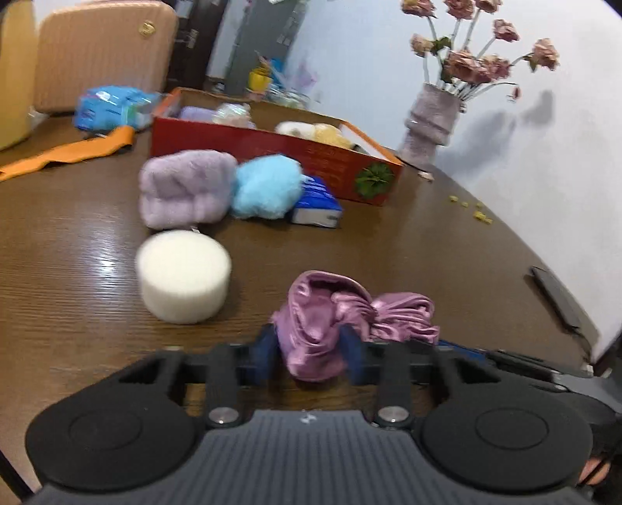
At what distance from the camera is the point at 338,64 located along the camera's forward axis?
1.540 meters

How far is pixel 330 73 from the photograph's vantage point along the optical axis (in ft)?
5.341

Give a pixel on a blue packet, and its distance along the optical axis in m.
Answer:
(113, 107), 0.322 m

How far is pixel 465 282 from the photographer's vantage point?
1.037 feet

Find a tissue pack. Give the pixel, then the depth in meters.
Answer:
[317, 204], 0.287 meters

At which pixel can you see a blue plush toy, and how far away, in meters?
[268, 186], 0.257 meters

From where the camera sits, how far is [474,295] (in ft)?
0.980

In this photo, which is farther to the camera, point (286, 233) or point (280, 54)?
point (280, 54)

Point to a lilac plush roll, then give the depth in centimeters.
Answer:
(186,188), 19.9 centimeters

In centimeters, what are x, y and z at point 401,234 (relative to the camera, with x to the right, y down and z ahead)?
(11.5, -3.1, 35.2)

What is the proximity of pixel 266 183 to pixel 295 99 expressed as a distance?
6.291 ft

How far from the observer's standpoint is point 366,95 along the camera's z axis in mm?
1292

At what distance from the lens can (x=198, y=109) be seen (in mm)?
391

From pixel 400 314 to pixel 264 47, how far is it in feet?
9.963

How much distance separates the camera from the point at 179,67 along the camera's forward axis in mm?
3304

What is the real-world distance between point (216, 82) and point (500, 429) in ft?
15.472

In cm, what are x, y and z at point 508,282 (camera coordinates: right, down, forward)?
(30.2, 3.5, 36.6)

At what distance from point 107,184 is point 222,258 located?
186 millimetres

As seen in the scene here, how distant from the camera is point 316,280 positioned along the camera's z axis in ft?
0.531

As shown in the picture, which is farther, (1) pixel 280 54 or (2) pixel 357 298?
(1) pixel 280 54

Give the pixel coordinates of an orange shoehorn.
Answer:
(66, 154)

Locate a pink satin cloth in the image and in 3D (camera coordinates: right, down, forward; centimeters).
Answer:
(334,310), at (1.3, 2.8, 15.6)

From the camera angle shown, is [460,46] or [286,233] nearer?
[286,233]
